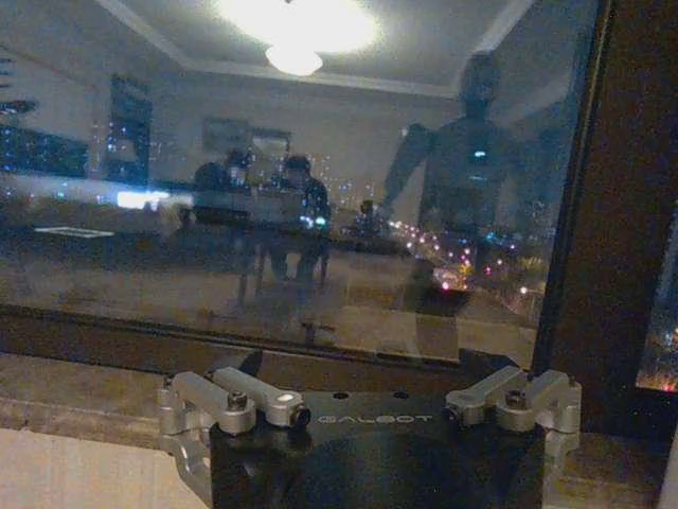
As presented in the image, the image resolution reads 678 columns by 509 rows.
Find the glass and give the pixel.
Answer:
[318, 159]

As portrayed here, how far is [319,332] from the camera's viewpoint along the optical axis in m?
0.797

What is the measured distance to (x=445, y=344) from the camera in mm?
718

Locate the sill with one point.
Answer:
[73,398]
